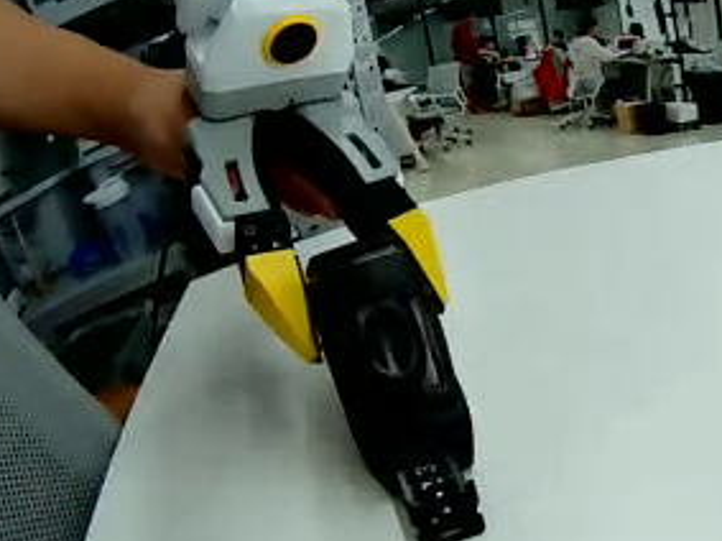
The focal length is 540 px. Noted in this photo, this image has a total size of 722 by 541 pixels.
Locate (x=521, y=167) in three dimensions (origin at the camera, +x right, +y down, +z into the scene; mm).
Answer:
(1047, -713, 3464)

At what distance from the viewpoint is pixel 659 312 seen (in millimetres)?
259

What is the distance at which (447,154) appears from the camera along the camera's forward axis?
14.335 feet

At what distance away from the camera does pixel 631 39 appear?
393.5cm

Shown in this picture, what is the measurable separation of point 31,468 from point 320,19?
262mm

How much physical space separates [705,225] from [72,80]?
458mm

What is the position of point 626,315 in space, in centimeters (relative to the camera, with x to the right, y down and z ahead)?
(14.2, 2.2, 26.6)

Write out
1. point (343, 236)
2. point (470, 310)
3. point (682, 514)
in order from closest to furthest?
1. point (682, 514)
2. point (470, 310)
3. point (343, 236)

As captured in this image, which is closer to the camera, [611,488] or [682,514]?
[682,514]

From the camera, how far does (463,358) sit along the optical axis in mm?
273

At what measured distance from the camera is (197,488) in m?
0.234

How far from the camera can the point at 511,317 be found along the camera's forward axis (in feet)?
0.983

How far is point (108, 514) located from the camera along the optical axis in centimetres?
23.3

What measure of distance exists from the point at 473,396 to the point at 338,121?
0.151 m

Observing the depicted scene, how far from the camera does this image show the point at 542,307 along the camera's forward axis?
0.984 feet

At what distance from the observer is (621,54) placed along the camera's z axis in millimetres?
3926

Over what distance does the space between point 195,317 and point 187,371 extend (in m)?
0.103

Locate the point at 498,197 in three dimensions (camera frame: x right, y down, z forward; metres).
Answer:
(0.137, -0.076, 0.534)

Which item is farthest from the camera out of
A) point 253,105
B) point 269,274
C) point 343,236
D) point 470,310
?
point 343,236

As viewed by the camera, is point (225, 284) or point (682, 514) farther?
point (225, 284)

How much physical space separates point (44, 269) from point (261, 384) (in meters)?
1.223

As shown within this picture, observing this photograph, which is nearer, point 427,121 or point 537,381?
point 537,381

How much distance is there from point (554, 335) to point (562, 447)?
89 mm
